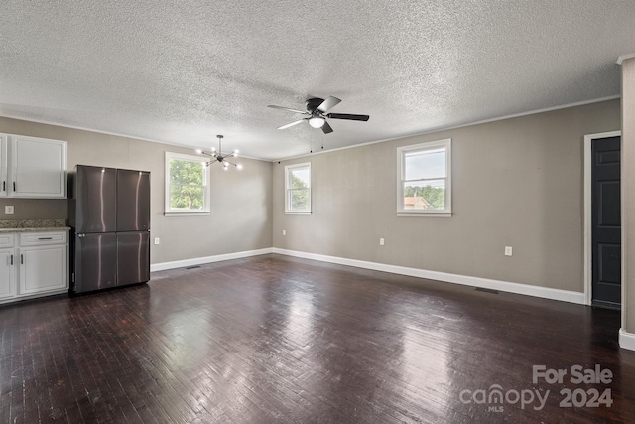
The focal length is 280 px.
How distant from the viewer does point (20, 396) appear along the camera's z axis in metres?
1.87

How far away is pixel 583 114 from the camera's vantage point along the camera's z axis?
363 centimetres

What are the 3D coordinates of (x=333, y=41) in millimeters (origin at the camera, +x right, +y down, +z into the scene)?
(131, -1366, 2273)

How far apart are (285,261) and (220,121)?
3.47m

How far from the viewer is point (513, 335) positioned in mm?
2777

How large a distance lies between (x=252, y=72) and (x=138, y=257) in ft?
12.0

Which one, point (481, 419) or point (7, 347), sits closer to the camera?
point (481, 419)

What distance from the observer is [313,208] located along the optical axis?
6938 millimetres

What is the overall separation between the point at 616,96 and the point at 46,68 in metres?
6.22

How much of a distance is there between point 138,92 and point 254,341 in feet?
10.0

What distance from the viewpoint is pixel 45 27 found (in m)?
2.11

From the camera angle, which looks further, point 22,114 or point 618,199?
point 22,114

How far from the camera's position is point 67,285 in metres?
4.17

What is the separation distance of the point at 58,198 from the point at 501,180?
6671 mm

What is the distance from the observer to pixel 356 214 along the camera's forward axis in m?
6.06

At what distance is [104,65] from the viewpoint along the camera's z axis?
8.73ft

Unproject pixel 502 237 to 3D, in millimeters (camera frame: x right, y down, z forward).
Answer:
(2768, 386, 4250)

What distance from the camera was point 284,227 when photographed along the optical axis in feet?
25.0

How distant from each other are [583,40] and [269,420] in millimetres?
3603

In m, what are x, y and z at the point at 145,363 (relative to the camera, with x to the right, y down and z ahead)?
(-1.38, 1.21, 2.27)

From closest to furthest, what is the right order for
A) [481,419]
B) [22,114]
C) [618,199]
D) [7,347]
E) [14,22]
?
1. [481,419]
2. [14,22]
3. [7,347]
4. [618,199]
5. [22,114]

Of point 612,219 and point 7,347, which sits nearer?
point 7,347

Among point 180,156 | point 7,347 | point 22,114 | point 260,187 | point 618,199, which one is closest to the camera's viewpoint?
point 7,347
